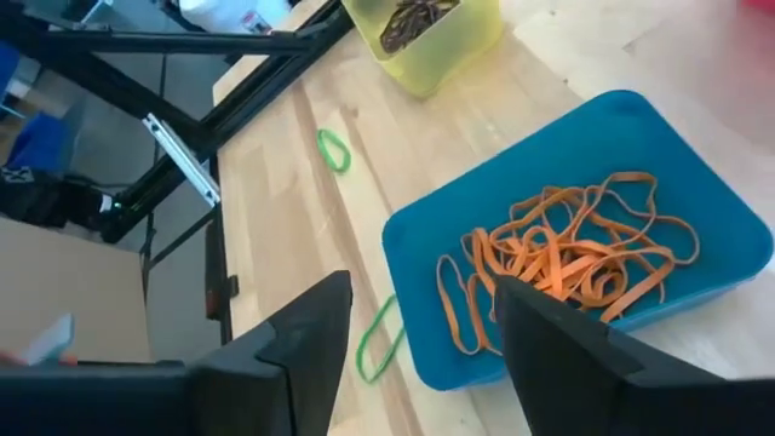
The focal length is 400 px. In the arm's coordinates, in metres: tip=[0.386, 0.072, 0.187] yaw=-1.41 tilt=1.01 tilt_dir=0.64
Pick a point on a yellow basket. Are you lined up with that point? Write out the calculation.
Yellow basket: pixel (466, 30)
Spot straight below the gripper: (585, 365)
Gap right in the image ≈ -0.032 m
Gap up in the image ≈ 0.296 m
Image right, in the arm's axes = (cos(yaw), sin(yaw)) = (cos(-1.41), sin(-1.41)) = (0.160, -0.987)
Image up, in the arm's axes = (-sin(yaw), cos(yaw)) = (0.987, 0.160)
Move = gap right × image right + gap up × image up = -0.032 × (0.160, -0.987) + 0.296 × (0.987, 0.160) = (0.287, 0.079) m
Target = tip + move = (0.386, 0.072) + (0.287, 0.079) = (0.673, 0.151) m
Distance to move = √(0.287² + 0.079²) = 0.298 m
Lined up (within 0.02 m)? 0.298 ≥ 0.02, so no
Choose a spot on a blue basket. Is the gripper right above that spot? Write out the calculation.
Blue basket: pixel (612, 137)
Spot straight below the gripper: (585, 365)
Gap right in the image ≈ 0.052 m
Gap up in the image ≈ 0.133 m
Image right, in the arm's axes = (cos(yaw), sin(yaw)) = (cos(-1.41), sin(-1.41)) = (0.160, -0.987)
Image up, in the arm's axes = (-sin(yaw), cos(yaw)) = (0.987, 0.160)
Move = gap right × image right + gap up × image up = 0.052 × (0.160, -0.987) + 0.133 × (0.987, 0.160) = (0.140, -0.030) m
Target = tip + move = (0.386, 0.072) + (0.140, -0.030) = (0.526, 0.042) m
Distance to move = √(0.140² + (-0.030)²) = 0.143 m
Lined up (within 0.02 m)? 0.143 ≥ 0.02, so no
